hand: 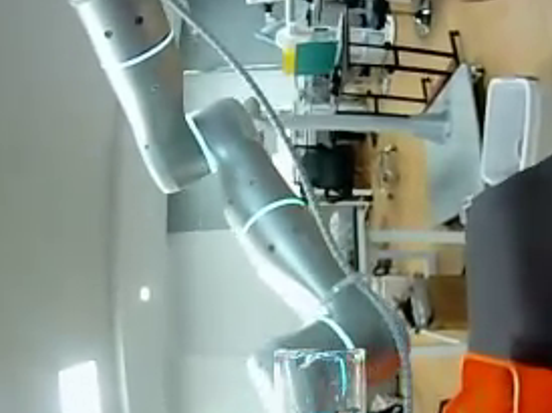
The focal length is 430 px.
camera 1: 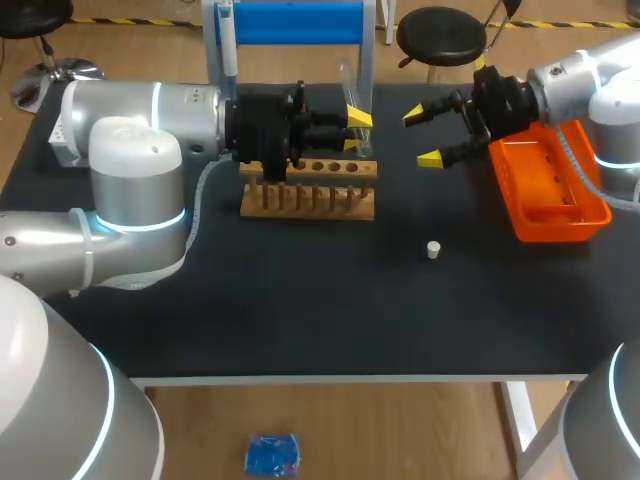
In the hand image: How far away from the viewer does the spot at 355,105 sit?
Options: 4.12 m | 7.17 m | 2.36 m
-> 4.12 m
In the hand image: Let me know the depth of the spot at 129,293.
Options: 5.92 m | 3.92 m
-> 3.92 m
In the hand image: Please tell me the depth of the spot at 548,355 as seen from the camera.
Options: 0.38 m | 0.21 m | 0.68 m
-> 0.38 m
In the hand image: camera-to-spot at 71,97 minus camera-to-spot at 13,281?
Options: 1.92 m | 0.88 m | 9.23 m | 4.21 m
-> 0.88 m
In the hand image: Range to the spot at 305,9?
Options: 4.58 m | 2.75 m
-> 4.58 m
